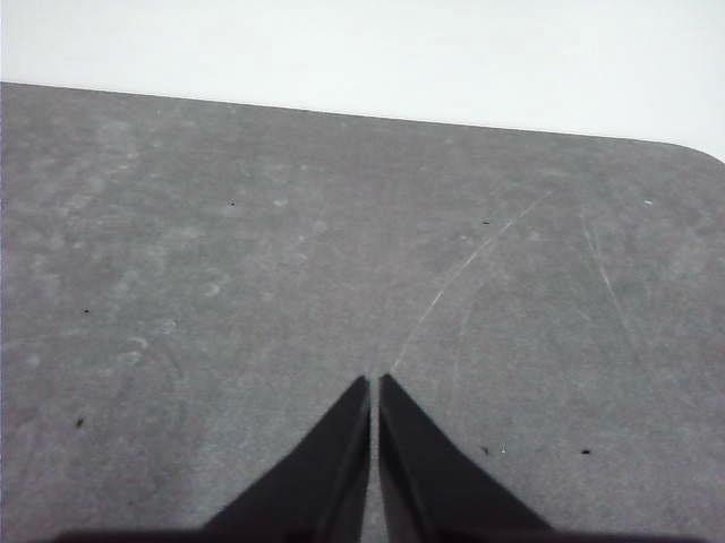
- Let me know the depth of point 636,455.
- About 10.4in
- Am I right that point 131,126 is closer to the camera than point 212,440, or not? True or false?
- False
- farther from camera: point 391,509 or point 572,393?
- Point 572,393
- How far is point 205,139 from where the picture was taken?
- About 22.2in
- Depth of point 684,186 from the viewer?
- About 23.8in
